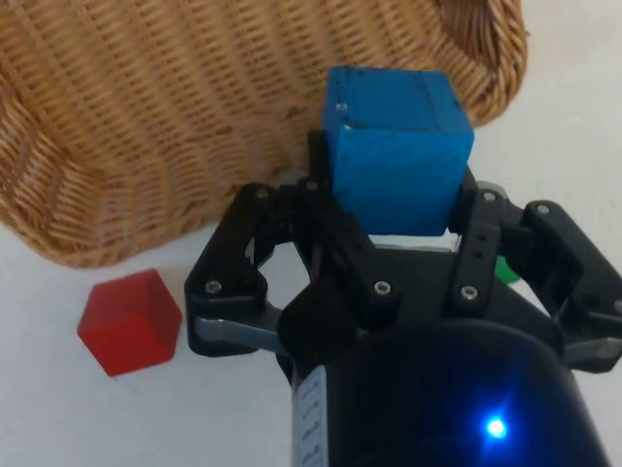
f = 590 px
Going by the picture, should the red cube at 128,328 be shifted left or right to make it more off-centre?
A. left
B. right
A
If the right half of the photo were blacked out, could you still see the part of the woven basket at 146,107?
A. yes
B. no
A
